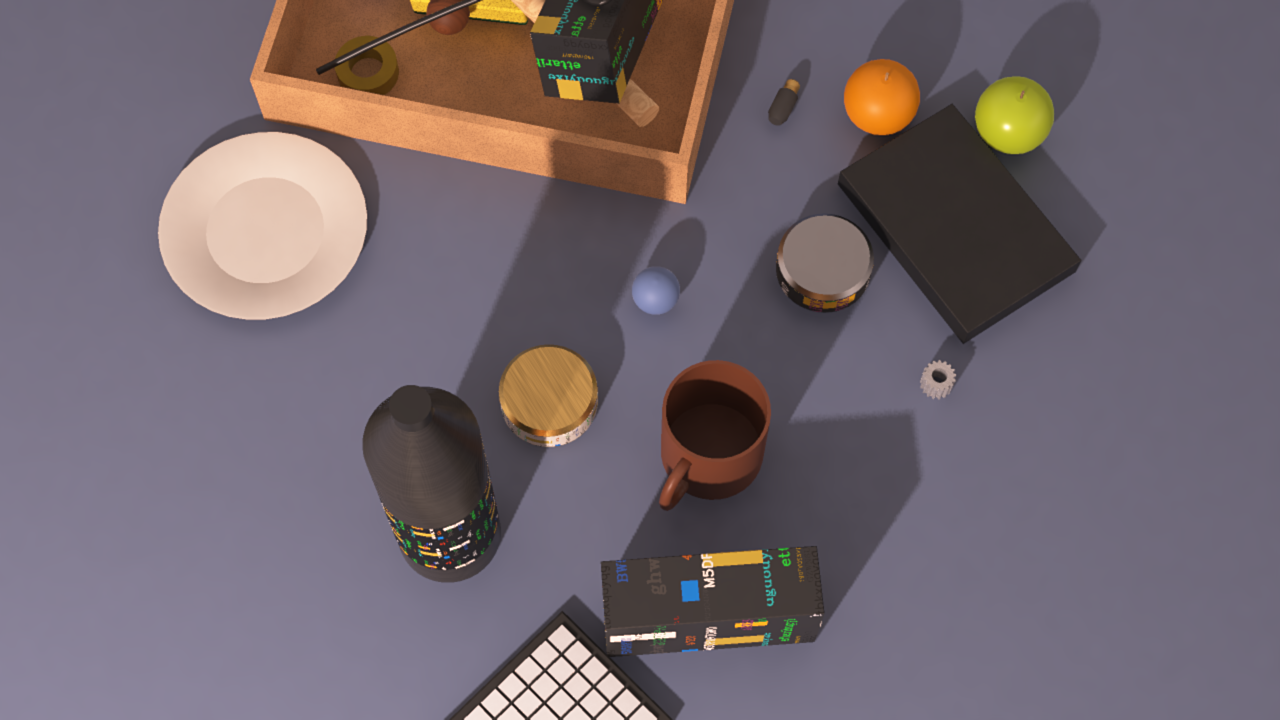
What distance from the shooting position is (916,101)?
5.794 feet

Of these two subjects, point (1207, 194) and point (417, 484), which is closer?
point (417, 484)

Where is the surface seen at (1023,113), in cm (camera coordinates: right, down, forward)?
(34.3, -22.1, 174.2)

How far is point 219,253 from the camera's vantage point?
175.4cm

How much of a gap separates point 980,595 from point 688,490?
262 millimetres

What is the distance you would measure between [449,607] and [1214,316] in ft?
2.373

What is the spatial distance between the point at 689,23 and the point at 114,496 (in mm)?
684

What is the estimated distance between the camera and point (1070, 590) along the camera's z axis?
1643 mm

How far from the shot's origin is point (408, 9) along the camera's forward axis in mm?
1851

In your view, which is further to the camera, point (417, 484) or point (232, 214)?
point (232, 214)

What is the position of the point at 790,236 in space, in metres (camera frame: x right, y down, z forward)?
(0.133, -0.110, 1.727)

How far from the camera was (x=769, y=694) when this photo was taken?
1610 millimetres

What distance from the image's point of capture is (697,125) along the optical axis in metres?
1.726

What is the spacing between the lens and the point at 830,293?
1706mm

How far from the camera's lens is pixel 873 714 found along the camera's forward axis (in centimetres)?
160.3

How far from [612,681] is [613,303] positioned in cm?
34.6

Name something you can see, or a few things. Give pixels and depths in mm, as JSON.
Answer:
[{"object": "box", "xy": [958, 223], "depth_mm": 1741}, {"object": "mug", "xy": [714, 428], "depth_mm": 1692}]

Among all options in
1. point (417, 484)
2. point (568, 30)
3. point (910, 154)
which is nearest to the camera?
point (417, 484)
